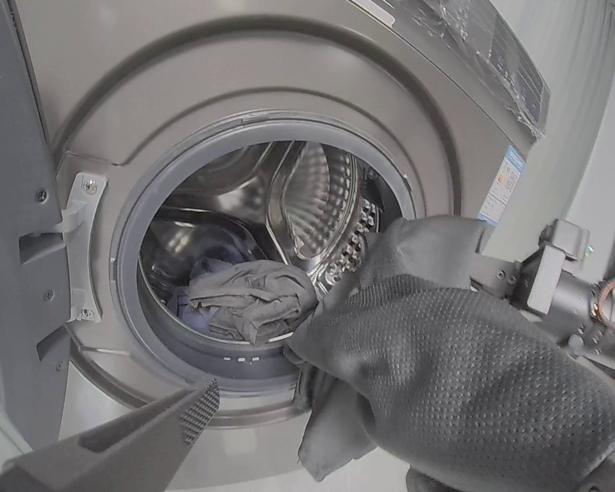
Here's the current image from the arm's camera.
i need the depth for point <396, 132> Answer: about 0.252 m
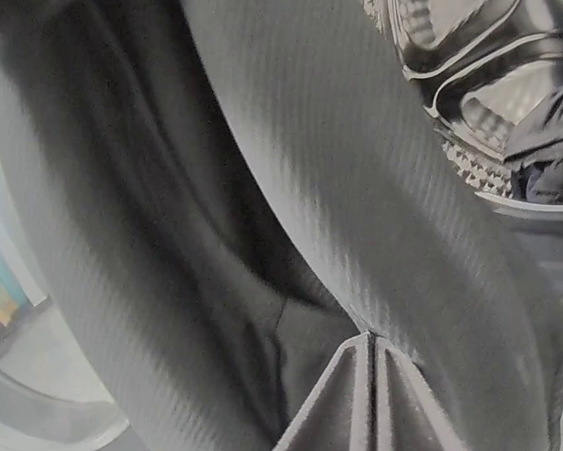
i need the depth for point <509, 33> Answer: about 0.322 m
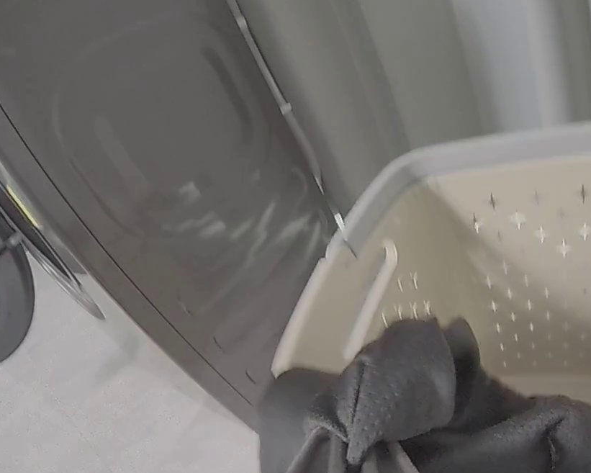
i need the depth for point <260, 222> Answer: about 0.583 m
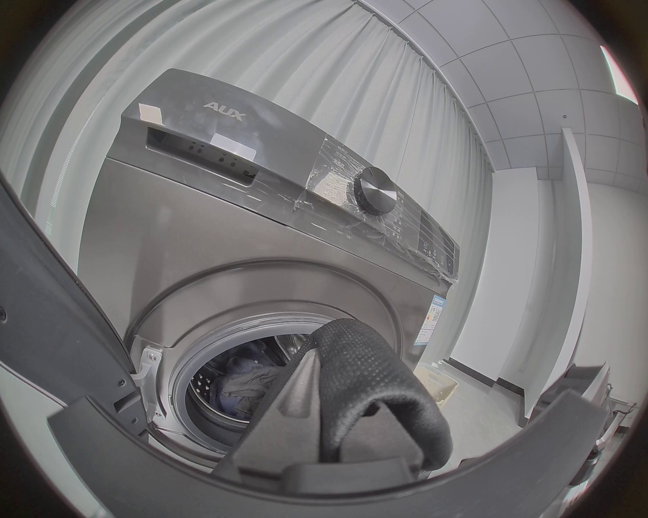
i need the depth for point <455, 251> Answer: about 0.333 m
